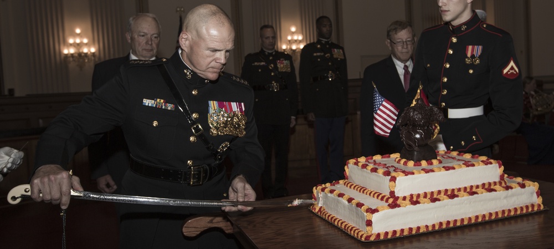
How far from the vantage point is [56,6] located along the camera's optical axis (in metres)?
8.55

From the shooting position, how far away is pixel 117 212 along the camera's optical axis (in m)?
2.06

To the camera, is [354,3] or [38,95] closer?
[38,95]

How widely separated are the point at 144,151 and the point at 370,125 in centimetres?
218

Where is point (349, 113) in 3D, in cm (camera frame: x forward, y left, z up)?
(668, -104, 15)

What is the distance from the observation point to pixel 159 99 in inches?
71.3

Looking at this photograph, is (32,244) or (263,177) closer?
(32,244)

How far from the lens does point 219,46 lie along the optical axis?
168 centimetres

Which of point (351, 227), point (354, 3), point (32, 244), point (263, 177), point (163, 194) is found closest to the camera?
point (351, 227)

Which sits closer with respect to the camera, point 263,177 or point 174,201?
point 174,201

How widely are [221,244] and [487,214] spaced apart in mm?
1014

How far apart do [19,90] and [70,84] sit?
0.87 meters

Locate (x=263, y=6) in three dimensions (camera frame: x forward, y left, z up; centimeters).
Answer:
(985, 28, 250)

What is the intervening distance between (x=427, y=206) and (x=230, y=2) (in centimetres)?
869

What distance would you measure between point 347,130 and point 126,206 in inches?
199

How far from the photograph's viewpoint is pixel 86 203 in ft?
16.9

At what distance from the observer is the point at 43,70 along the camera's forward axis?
855cm

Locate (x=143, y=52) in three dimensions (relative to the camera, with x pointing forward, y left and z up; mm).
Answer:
(3242, 927, 497)

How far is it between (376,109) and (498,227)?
158 centimetres

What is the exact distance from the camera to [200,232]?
168 cm

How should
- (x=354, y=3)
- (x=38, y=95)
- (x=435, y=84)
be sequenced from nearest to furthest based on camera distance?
(x=435, y=84) < (x=38, y=95) < (x=354, y=3)

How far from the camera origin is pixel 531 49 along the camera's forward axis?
11.1 meters

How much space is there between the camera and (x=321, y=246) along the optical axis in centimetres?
135
